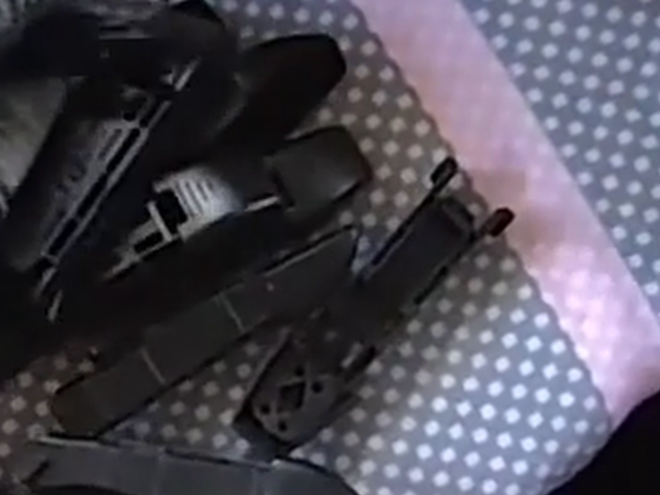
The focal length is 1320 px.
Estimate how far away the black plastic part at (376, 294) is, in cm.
27.1
